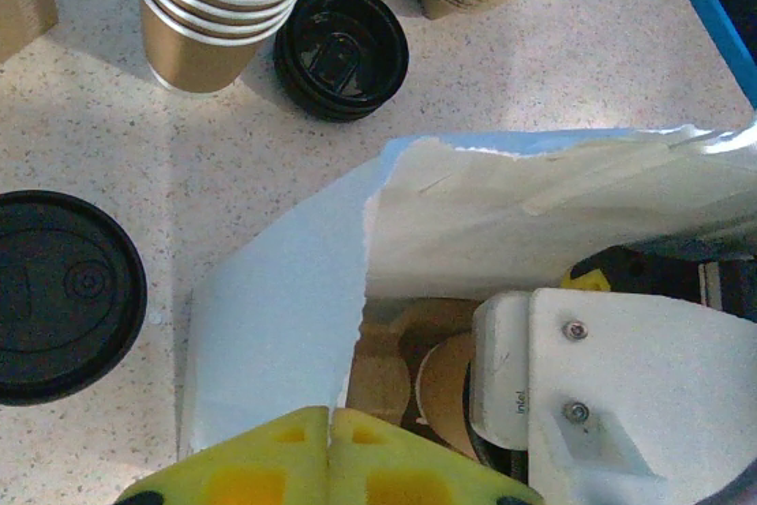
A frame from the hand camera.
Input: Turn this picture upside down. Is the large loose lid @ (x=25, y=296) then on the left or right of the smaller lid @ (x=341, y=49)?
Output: right
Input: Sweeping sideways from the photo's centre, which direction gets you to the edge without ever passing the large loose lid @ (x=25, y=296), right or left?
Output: right
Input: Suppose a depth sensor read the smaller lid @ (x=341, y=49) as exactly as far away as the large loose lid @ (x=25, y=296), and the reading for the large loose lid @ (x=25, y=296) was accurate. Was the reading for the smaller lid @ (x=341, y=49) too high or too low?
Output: too low
